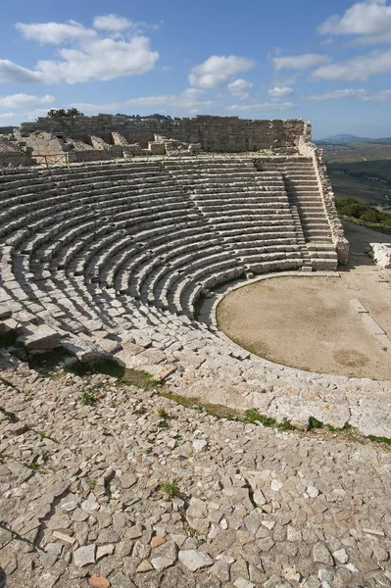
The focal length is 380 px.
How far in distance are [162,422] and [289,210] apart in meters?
15.3

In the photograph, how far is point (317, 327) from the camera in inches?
464

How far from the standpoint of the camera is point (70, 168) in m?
17.1

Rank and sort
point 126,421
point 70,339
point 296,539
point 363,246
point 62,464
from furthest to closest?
point 363,246, point 70,339, point 126,421, point 62,464, point 296,539

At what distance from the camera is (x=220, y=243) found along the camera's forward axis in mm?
16703

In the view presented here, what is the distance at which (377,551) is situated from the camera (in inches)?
142

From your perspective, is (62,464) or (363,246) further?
(363,246)

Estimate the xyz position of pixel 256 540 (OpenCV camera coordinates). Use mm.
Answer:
(582, 2363, 3668)

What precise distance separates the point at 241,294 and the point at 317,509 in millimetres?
10419

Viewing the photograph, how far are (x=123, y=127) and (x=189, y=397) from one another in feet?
78.5

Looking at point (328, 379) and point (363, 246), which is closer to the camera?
point (328, 379)

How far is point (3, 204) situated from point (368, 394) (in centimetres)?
1260

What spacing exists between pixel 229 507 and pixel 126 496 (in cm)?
110

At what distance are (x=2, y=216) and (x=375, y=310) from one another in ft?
42.1

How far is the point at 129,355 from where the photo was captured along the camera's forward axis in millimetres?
7449

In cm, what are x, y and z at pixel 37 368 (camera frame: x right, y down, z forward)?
(-265, 126, 642)

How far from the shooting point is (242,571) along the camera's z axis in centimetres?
336

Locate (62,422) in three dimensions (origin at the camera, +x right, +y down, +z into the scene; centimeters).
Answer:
(-183, 177, 525)

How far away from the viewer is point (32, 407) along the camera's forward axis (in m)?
5.46

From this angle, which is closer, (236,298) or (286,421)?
(286,421)

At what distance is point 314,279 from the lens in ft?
51.1

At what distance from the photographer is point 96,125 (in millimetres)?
25391

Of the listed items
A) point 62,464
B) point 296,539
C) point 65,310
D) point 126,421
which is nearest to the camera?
point 296,539
